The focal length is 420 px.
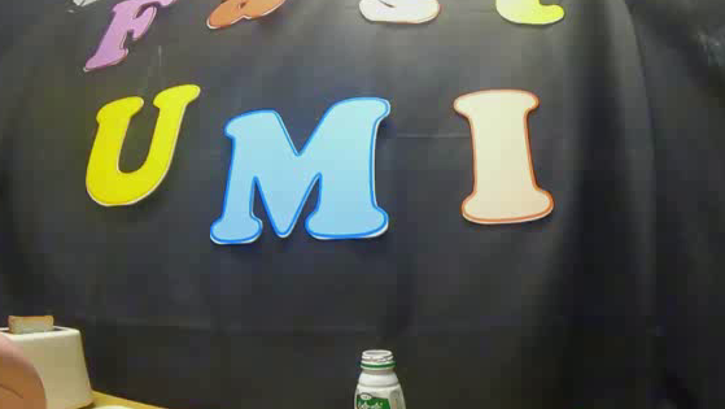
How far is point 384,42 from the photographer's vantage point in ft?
2.748

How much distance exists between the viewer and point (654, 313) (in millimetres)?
598

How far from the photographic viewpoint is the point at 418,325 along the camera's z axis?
0.676m

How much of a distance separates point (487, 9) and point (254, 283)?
79.8 centimetres

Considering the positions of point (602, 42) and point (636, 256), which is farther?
point (602, 42)

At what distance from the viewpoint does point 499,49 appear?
0.804 m

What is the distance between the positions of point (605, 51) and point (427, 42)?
0.379 metres

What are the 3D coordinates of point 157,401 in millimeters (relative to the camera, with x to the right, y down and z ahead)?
(-423, 396, 667)

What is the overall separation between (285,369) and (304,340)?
0.067m

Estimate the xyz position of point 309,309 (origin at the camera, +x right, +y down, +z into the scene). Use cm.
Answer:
(-9.5, 19.8, 69.8)

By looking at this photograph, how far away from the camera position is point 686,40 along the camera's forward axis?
1.879 ft

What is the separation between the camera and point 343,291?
2.306ft

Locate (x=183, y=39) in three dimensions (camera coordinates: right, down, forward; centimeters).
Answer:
(-45.9, -46.1, 90.0)

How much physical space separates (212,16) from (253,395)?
3.124ft

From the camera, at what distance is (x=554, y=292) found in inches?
26.38

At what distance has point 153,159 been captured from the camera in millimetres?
809

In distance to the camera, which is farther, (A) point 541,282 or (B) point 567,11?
(B) point 567,11

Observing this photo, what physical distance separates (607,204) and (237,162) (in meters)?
0.696

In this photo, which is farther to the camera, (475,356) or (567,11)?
(567,11)

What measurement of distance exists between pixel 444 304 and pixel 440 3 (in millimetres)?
737

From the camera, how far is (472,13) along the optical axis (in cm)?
83.6
